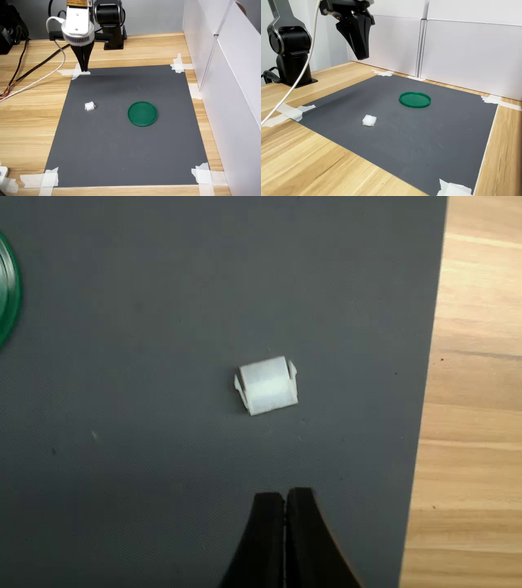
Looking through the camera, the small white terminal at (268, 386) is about 24.1 centimetres away.
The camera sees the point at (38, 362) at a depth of 23.4 centimetres.
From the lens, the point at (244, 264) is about 24.6 centimetres away.
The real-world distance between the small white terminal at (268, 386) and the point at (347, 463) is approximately 6.2 centimetres.
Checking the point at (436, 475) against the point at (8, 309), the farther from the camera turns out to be the point at (436, 475).
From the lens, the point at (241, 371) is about 24.1 centimetres away.
